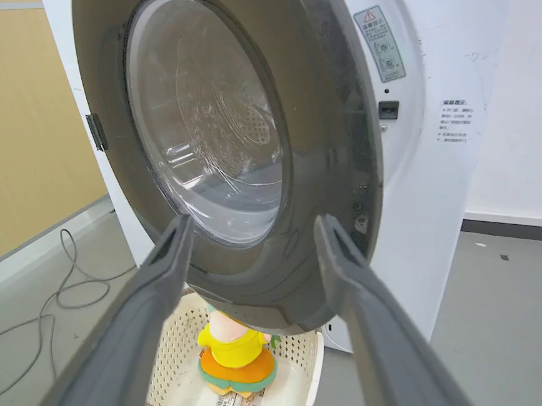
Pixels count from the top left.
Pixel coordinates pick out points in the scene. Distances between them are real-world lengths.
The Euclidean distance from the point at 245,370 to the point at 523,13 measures 35.4 in.
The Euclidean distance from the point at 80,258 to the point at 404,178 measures 39.8 in.
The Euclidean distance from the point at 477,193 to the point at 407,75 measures 25.7 in.
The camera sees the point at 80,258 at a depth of 38.3 in.
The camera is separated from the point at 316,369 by 16.5 in.
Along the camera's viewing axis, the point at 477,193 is 33.3 in out.
